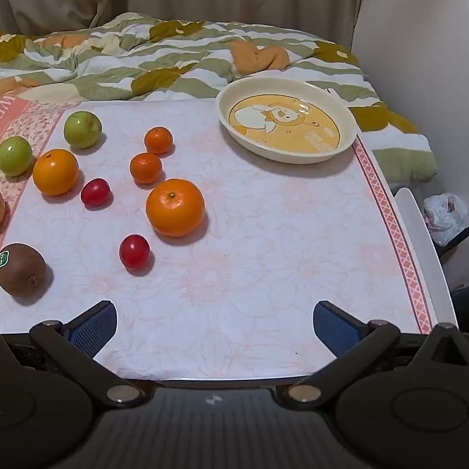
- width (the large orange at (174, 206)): 6 centimeters
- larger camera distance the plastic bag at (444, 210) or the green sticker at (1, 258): the plastic bag
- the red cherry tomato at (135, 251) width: 3 centimeters
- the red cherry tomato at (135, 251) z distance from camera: 28 centimeters
